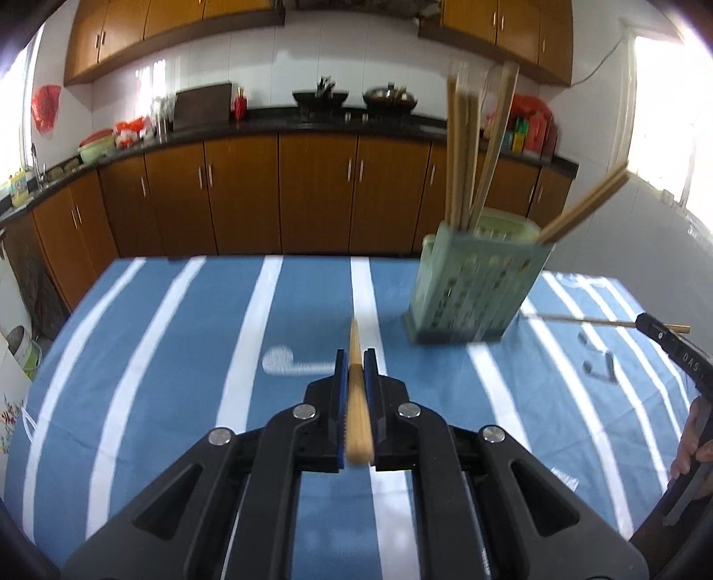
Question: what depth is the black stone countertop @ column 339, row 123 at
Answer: Roughly 1.17 m.

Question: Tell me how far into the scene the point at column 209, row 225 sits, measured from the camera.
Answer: Roughly 1.32 m.

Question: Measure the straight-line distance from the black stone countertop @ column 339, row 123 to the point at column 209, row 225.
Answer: Roughly 0.87 m.

